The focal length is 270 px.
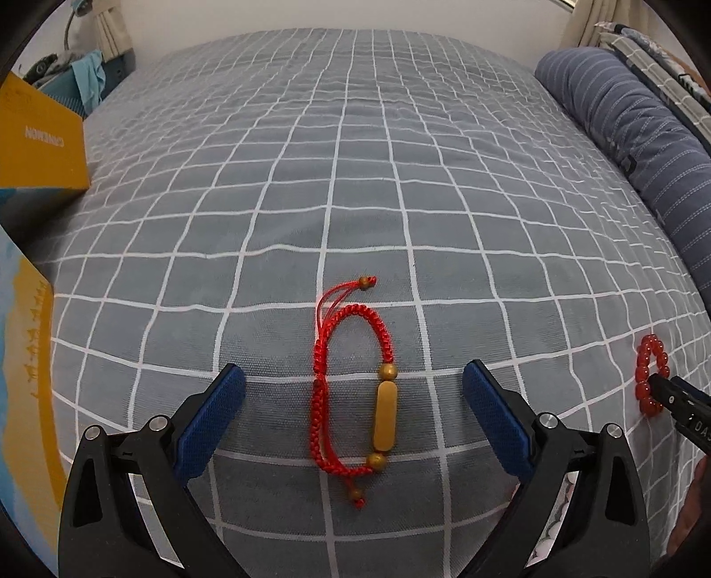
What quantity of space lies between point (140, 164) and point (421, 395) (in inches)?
13.94

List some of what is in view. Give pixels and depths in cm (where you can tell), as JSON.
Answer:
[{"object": "red bead ring", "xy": [642, 373]}, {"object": "yellow box", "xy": [40, 142]}, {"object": "blue striped bolster", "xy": [645, 147]}, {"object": "red braided cord bracelet", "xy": [351, 396]}, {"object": "grey checked bedsheet", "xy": [356, 178], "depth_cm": 19.5}]

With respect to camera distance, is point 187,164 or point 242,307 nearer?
point 242,307

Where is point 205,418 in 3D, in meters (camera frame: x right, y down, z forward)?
(-0.048, 0.041, 0.073)

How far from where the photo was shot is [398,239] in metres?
0.160

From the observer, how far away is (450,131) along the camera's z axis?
0.897ft

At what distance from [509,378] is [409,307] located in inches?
2.52

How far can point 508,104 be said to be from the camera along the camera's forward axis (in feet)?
1.300

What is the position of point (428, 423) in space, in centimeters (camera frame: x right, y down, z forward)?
(3.2, 5.6, 10.4)

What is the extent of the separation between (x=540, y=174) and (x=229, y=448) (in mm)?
373

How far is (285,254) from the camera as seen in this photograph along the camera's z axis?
0.150 m

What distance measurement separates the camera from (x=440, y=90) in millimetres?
376

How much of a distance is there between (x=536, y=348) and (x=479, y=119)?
35.5cm

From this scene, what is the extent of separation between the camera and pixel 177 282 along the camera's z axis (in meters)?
0.137

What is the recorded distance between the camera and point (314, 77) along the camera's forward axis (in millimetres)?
369

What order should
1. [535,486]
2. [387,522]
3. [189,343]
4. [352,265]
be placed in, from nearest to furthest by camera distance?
[535,486] → [387,522] → [189,343] → [352,265]

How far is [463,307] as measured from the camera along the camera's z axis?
0.137 meters

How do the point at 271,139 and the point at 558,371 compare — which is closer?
the point at 558,371
